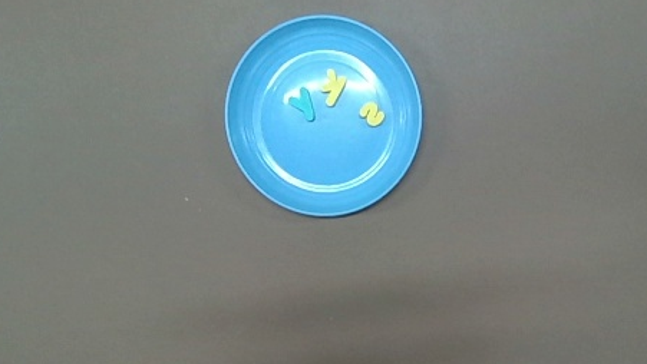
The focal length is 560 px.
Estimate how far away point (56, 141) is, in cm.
58.2
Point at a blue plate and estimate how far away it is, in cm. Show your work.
Pixel: (323, 98)
Endpoints: (323, 16), (323, 215)
Size in pixels = 215 - 16 = 199 px
True size ≈ 19.8 cm
Distance from the camera = focal length · true size / size in pixels = 560 · 19.8 / 199 = 55.7 cm
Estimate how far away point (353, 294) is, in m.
0.61
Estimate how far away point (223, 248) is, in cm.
60.2
